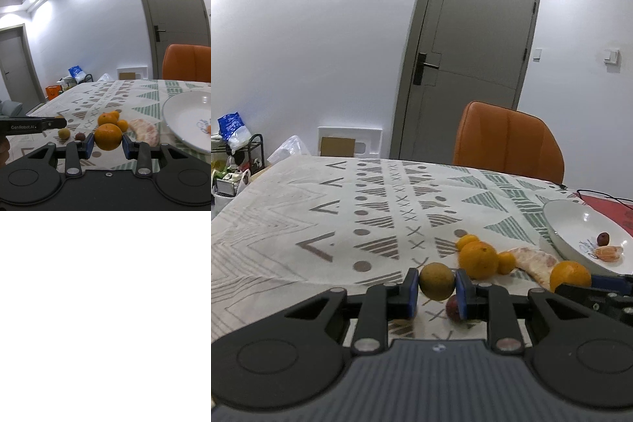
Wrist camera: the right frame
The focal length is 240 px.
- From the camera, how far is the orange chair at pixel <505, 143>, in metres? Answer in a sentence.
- From the lens, the orange chair at pixel <505, 143> is about 0.820 metres away.
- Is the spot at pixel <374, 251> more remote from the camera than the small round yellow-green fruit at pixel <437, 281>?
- yes
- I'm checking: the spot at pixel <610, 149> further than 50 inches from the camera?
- no
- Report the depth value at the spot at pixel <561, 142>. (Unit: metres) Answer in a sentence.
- The estimated depth of the spot at pixel <561, 142> from the camera is 1.190 metres.
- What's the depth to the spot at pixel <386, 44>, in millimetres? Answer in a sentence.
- From the viewpoint of this photo, the spot at pixel <386, 44> is 1324 millimetres away.
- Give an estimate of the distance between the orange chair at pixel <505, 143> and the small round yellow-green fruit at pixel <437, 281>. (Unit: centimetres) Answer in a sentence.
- A string stretched from the orange chair at pixel <505, 143> to the small round yellow-green fruit at pixel <437, 281> would measure 80.1 centimetres.
